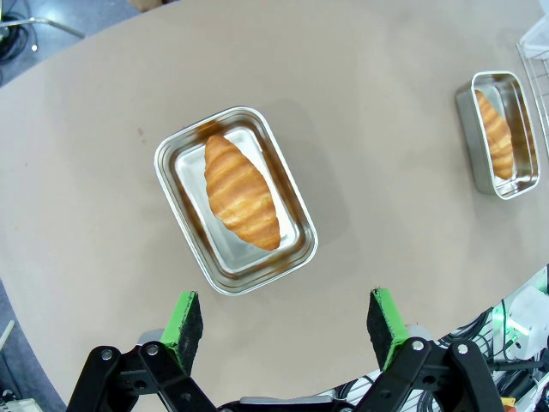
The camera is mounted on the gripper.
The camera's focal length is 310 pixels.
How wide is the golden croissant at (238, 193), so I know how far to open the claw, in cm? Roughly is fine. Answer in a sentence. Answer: The golden croissant at (238, 193) is roughly 7 centimeters across.
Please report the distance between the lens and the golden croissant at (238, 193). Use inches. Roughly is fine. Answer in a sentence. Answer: In this image, the depth of the golden croissant at (238, 193) is roughly 13 inches.
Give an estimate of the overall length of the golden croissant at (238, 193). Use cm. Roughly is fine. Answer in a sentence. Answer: The estimate for the length of the golden croissant at (238, 193) is 13 centimeters.
